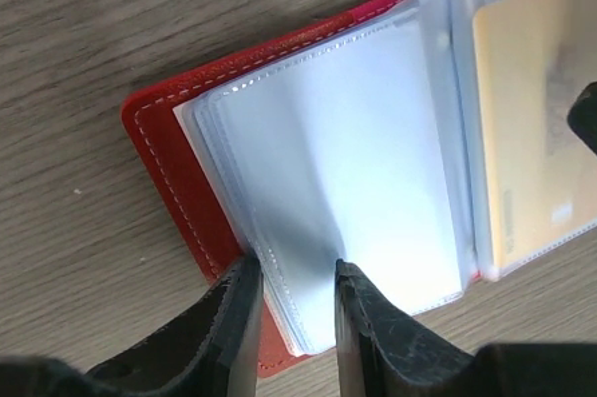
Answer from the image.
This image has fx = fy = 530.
If a perception system reported the gold card at (564, 35)'s side relative to the gripper in the camera view without error, which side would it report, right or left?
Answer:
right
Would you be wrong to say the red cover at (150, 122) is in neither the centre nor the left of the picture?
Answer:
yes
Which way should the wrist camera pan, left or right, to bring the gold card at (564, 35) to the middle of the image?
Answer:
right
